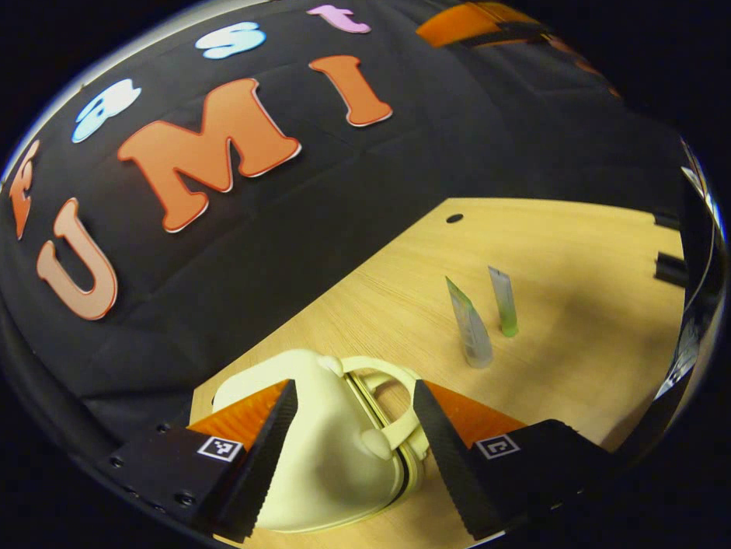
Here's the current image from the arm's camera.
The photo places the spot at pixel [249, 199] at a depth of 51.6 centimetres.
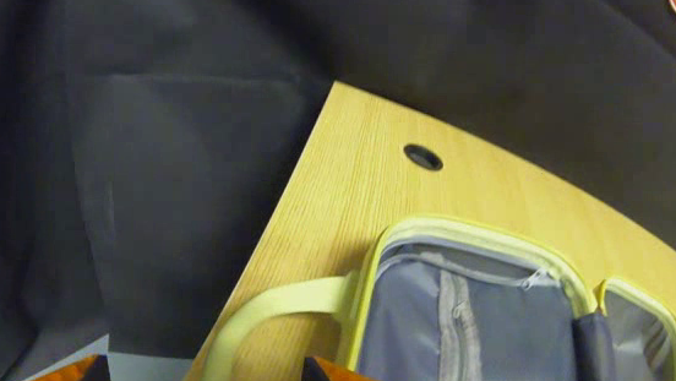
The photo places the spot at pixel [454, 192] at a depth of 52.2 centimetres.
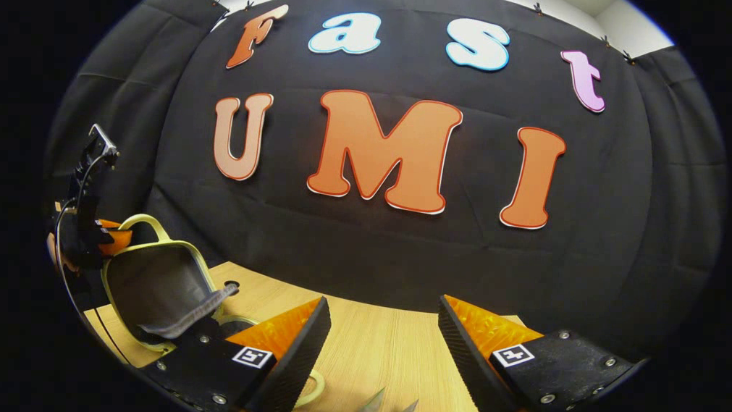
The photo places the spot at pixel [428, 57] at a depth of 48.4 centimetres.
